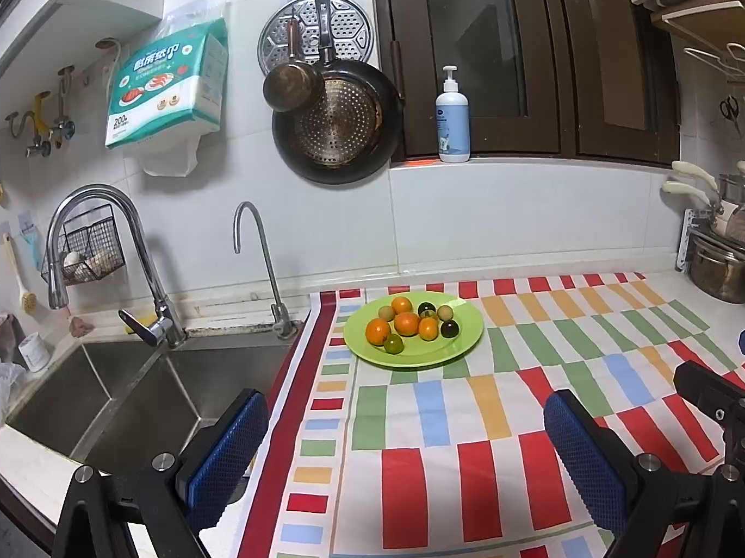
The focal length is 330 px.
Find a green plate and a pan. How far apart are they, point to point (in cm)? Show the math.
Green plate: pixel (464, 343), depth: about 47.1 cm
Pan: pixel (336, 131), depth: about 49.2 cm
Difference in the image plane: about 39.1 cm
Depth difference = 49.2 - 47.1 = 2.1 cm
Distance = sqrt(difference in the image plane^2 + depth difference^2) = sqrt(39.1^2 + 2.1^2) = 39.2 cm
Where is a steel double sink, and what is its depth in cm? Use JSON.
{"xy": [137, 390], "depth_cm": 46.8}
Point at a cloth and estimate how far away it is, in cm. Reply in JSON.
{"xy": [519, 417], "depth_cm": 35.2}
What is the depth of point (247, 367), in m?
0.574
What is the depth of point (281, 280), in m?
0.650
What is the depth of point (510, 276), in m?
0.653
